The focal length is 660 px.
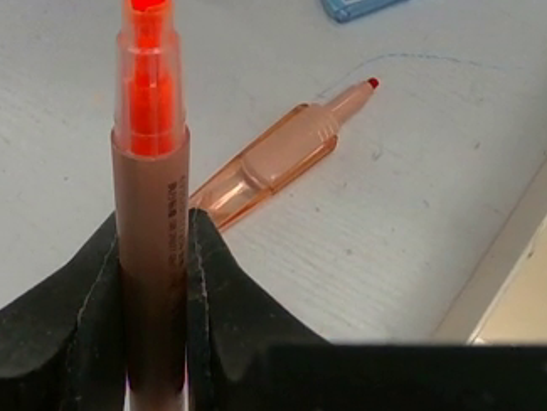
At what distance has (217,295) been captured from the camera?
0.096 m

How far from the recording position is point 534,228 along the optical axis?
9.93 inches

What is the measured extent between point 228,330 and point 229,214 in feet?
0.739

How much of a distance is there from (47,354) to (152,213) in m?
0.031

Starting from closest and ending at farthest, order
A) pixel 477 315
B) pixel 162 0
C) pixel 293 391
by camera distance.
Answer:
pixel 293 391 < pixel 162 0 < pixel 477 315

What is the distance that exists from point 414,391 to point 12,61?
34.3 centimetres

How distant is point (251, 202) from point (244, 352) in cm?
23.5

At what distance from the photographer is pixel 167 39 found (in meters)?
0.079

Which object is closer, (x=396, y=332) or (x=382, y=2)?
(x=396, y=332)

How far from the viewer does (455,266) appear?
1.023 feet

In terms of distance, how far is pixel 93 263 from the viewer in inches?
4.19

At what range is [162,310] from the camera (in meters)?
0.110

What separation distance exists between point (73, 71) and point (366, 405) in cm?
32.7

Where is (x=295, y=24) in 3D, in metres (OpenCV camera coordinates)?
(0.011, -0.094, 0.339)

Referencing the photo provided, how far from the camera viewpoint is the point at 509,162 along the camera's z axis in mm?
324

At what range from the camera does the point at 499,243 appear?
0.993ft

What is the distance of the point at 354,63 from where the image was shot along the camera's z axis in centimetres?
33.5

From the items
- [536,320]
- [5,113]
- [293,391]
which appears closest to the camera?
[293,391]

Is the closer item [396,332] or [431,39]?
[396,332]

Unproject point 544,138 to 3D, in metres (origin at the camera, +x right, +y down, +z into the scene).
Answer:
(0.127, -0.032, 0.327)

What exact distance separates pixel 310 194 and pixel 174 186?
0.226m

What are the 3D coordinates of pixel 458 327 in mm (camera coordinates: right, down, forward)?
(70, 46, 267)

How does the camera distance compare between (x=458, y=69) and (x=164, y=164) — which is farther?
(x=458, y=69)
